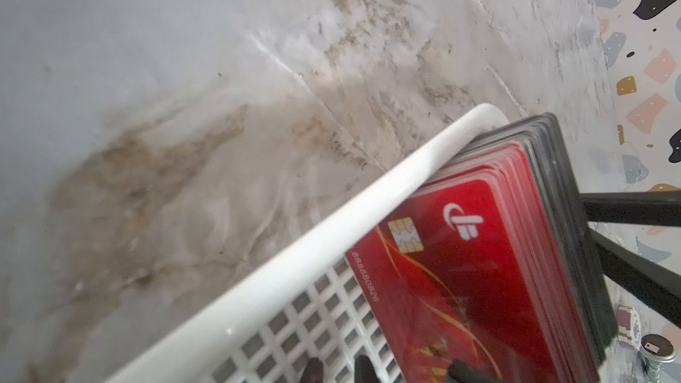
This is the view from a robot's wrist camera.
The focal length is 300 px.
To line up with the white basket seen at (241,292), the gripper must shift left.
